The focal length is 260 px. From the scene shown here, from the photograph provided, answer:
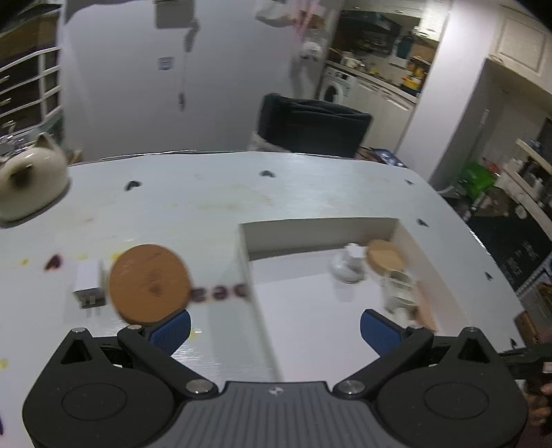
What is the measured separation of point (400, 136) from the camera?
178.4cm

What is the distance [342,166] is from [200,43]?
760 mm

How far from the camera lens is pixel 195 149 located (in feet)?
3.498

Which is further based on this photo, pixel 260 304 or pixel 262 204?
pixel 262 204

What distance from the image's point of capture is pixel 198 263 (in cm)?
31.5

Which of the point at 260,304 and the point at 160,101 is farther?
the point at 160,101

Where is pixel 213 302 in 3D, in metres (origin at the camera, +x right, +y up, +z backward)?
(-0.070, -0.057, -0.283)

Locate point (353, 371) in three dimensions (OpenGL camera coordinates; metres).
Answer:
(0.085, -0.132, -0.253)

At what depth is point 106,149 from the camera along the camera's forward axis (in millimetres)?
909

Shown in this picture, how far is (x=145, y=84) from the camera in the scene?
2.539 feet

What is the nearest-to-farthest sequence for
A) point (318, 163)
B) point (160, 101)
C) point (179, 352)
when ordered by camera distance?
point (179, 352), point (318, 163), point (160, 101)

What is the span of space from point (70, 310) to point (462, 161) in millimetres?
2220

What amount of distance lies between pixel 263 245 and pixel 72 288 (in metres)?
0.259

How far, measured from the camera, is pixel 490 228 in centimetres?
122.5

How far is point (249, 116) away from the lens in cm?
102.8

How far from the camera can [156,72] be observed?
29.66 inches

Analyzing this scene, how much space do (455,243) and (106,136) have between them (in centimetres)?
130.9

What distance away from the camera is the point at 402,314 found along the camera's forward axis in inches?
11.61

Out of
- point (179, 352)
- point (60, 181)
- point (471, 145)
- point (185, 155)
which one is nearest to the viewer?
point (179, 352)

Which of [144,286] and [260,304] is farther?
[260,304]

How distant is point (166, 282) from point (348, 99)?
8.994 ft

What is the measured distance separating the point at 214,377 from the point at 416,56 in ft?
7.892

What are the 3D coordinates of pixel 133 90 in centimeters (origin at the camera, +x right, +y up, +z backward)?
(-57.4, 65.2, -77.3)
